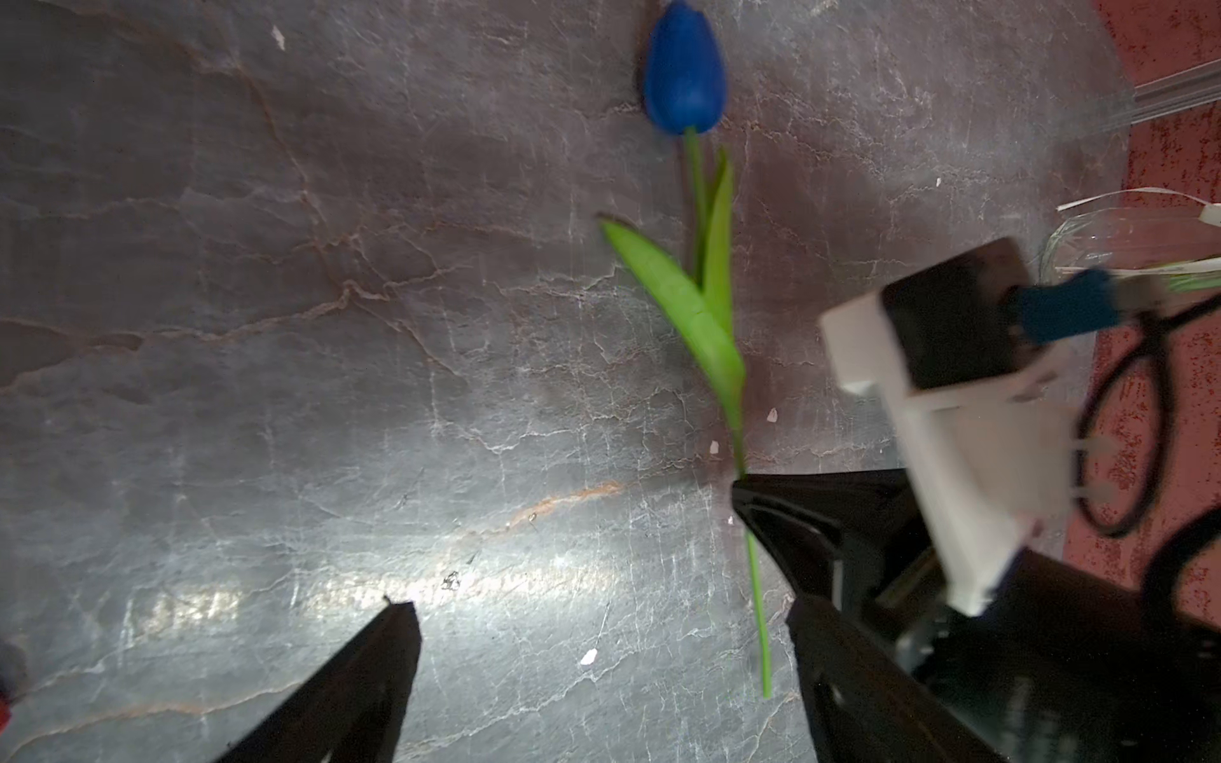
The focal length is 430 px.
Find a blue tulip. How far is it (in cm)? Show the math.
Pixel: (684, 70)
Edges: (645, 67), (723, 67)
Apparent size = 723 - 645 = 78 px
Actual size: about 3.3 cm
Distance = focal length * actual size / apparent size = 430 * 3.3 / 78 = 18.2 cm
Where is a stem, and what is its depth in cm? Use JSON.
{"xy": [689, 133], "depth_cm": 19.9}
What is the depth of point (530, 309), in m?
0.18
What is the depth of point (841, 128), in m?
0.27
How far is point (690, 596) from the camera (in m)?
0.23
